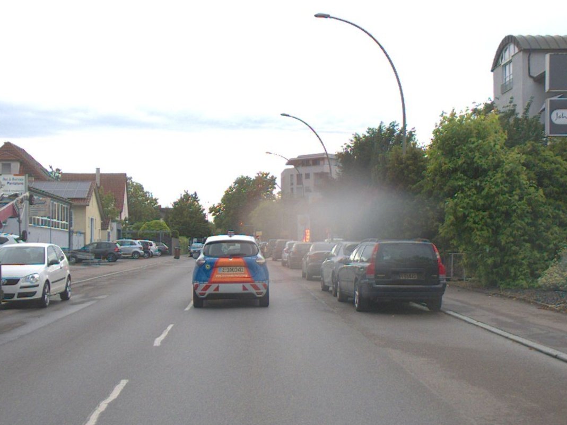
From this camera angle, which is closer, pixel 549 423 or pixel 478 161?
pixel 549 423

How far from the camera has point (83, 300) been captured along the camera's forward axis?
71.3ft

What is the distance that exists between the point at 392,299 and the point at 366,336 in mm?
5041

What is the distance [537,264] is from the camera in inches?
876

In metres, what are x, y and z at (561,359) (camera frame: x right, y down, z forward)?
(3.57, 1.79, 11.02)

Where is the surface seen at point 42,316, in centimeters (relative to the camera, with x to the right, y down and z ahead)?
(-499, 205, 1760)

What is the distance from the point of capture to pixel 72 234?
67.8 m

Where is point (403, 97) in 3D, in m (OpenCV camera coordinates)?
(4.69, -4.30, 33.73)

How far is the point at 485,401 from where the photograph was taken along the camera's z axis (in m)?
7.89

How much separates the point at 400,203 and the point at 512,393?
2415 cm

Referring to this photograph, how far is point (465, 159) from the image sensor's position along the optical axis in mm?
23460

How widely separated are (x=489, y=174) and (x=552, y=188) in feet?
6.11

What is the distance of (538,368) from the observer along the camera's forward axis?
1015cm

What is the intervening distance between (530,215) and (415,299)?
238 inches

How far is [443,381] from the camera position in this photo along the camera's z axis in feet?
29.4

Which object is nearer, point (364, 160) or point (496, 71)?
point (364, 160)

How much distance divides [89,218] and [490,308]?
60.8 metres

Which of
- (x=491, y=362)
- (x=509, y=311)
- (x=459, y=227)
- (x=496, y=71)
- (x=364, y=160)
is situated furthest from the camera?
(x=496, y=71)

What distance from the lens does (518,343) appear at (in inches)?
495

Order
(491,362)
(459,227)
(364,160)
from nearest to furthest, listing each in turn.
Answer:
(491,362) < (459,227) < (364,160)

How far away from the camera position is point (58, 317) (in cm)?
1722

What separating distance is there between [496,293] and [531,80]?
94.7ft
